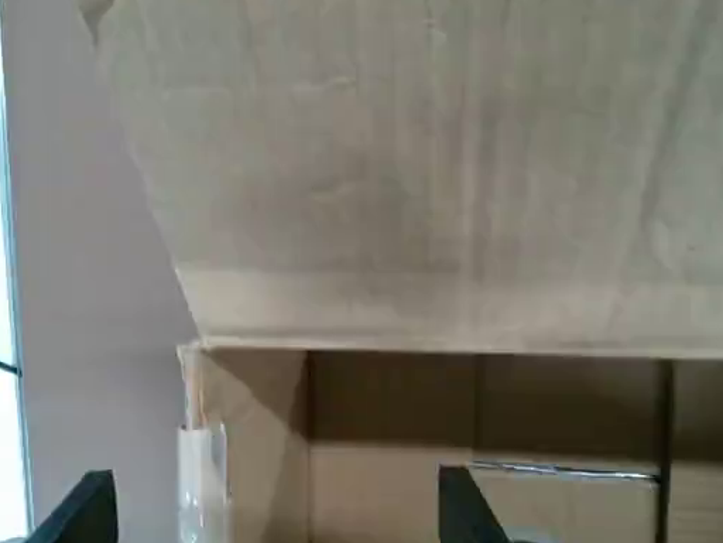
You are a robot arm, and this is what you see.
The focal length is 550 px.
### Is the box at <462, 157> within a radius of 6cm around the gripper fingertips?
No.

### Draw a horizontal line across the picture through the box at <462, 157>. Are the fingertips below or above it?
Below.

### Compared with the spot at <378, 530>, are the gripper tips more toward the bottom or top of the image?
Top.

